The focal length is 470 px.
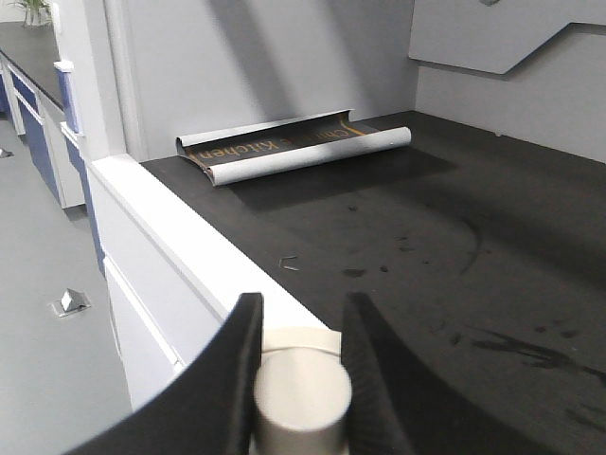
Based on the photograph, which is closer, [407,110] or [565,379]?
[565,379]

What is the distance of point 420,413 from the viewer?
6.8 centimetres

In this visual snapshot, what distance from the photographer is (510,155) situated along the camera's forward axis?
0.90 meters

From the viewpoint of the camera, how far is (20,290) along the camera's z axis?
188.6 centimetres

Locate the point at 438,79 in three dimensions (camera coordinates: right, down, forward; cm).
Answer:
(31.2, -31.4, 111.2)

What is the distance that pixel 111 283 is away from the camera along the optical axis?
96.7cm

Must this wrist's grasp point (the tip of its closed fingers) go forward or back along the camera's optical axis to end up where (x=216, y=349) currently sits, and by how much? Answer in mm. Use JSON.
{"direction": "back", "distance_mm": 32}

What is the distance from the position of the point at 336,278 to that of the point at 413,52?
30.74 inches

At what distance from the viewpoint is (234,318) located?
0.10m

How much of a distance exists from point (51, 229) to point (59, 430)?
1.29m

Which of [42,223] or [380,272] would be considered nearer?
[380,272]

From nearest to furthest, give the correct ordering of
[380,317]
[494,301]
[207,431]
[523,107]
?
[207,431] < [380,317] < [494,301] < [523,107]

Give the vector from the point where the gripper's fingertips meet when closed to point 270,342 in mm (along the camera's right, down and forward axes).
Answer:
(-7, -5, -30)

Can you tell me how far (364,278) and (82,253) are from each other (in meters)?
1.96

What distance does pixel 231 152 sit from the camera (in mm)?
875

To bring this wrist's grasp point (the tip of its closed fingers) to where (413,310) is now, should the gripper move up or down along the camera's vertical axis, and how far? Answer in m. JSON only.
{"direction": "down", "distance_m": 0.070}

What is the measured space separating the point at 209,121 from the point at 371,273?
1.625ft

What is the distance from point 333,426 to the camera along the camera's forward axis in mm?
64

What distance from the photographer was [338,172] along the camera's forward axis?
0.81 metres

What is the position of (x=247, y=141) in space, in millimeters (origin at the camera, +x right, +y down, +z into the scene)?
(-114, -137, 908)

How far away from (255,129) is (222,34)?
178 millimetres

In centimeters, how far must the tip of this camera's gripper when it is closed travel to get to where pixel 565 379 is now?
36.7

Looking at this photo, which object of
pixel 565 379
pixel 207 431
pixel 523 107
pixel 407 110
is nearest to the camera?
pixel 207 431

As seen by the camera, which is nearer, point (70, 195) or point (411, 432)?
point (411, 432)

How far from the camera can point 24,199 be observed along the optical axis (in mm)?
2633

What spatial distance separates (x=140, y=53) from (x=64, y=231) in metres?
1.84

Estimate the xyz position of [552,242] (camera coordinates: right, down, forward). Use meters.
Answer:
(0.314, 0.039, 0.605)
